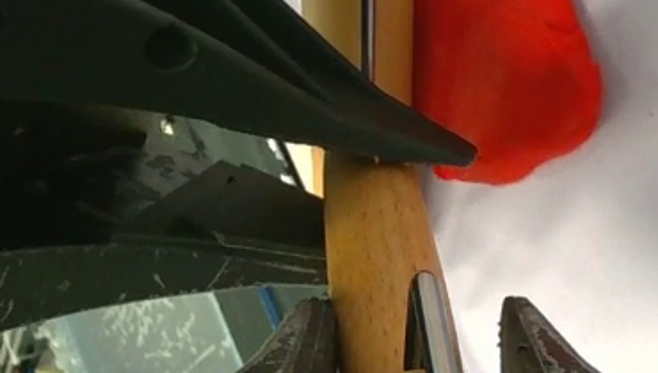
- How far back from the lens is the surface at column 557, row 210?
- It's about 20.4 centimetres away.
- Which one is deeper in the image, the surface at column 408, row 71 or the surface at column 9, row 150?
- Farther: the surface at column 408, row 71
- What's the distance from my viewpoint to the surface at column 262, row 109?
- Maybe 15.0 centimetres.
